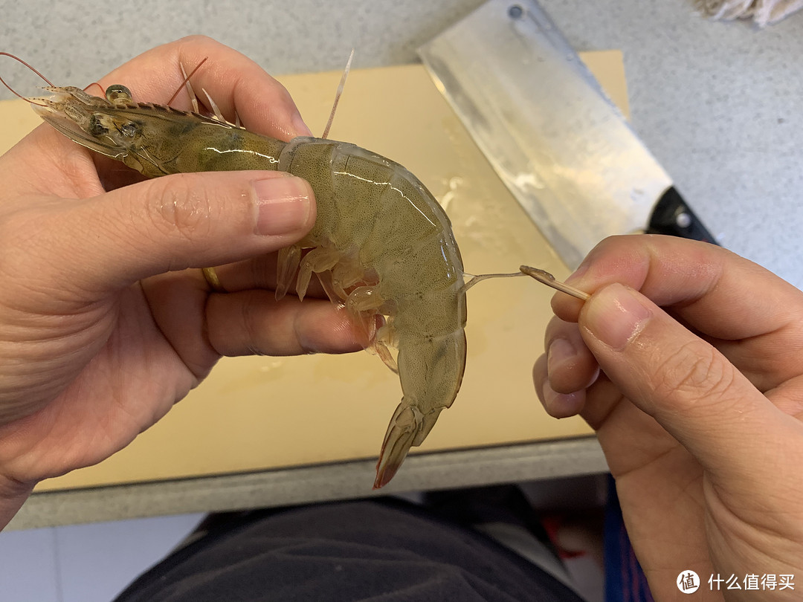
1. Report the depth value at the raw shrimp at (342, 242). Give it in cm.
17.5 centimetres
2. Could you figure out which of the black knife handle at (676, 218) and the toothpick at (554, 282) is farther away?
The black knife handle
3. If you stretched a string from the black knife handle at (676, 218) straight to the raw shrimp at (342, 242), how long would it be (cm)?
14.8 centimetres
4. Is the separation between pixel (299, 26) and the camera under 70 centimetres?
Yes
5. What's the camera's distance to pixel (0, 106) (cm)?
27.1 centimetres
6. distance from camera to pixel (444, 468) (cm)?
25.2 centimetres
